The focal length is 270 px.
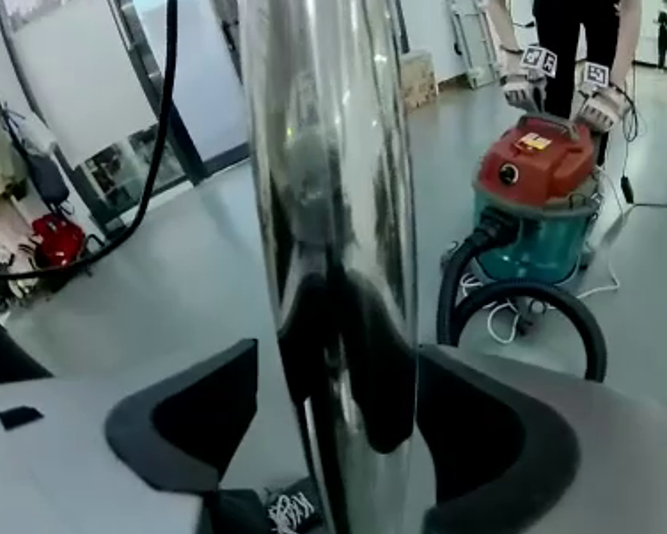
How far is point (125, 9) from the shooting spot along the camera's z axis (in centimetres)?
116.7

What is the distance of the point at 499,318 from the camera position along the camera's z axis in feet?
2.27

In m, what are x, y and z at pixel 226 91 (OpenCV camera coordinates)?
(-0.953, -1.495, 1.939)

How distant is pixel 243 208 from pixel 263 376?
1.16m

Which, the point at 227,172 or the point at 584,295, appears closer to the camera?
the point at 584,295

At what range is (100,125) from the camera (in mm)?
1609

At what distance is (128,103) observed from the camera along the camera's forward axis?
1629mm

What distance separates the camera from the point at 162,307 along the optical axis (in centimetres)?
112.3

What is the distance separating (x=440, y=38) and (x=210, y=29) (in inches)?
94.32

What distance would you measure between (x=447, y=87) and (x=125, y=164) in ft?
11.47

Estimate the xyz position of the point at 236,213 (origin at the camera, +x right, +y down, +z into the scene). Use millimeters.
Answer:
(-604, -319, 1601)

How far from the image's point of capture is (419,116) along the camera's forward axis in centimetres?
211.2

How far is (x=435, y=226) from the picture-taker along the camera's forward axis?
1050 millimetres

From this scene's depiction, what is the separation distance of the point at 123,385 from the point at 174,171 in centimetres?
195.0

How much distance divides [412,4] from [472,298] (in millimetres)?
3147

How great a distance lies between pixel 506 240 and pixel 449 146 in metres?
1.31

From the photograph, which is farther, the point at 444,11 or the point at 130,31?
the point at 444,11

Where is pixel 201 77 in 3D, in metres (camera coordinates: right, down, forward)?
(-1.134, -1.551, 1.778)

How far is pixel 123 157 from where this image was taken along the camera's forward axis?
185.3 centimetres

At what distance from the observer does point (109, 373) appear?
0.91m

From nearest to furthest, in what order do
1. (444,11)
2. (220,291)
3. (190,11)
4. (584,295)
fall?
(584,295)
(220,291)
(190,11)
(444,11)

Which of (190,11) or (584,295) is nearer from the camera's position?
(584,295)

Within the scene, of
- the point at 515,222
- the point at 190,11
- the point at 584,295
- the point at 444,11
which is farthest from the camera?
the point at 444,11
